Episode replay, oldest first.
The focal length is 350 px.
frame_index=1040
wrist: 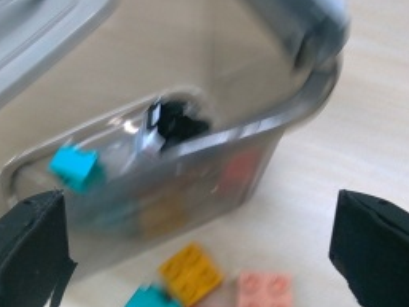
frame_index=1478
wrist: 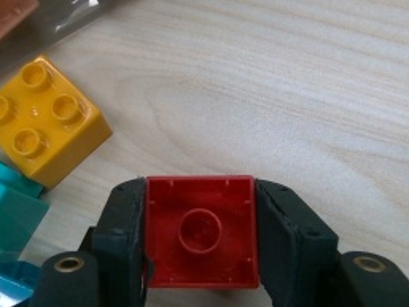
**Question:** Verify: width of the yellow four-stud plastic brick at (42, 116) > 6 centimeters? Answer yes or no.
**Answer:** no

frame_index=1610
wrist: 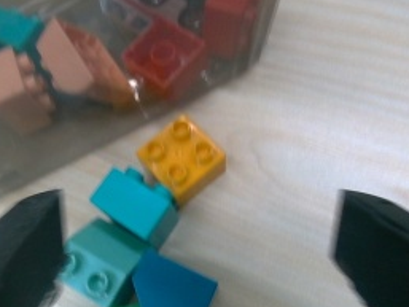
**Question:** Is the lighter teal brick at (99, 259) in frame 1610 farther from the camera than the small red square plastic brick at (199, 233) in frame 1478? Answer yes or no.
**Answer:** yes

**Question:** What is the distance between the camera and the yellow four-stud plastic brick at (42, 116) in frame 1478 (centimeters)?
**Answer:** 11.3 centimeters

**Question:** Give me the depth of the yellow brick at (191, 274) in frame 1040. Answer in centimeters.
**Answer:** 22.0 centimeters

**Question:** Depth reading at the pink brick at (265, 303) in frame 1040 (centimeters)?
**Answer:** 20.7 centimeters

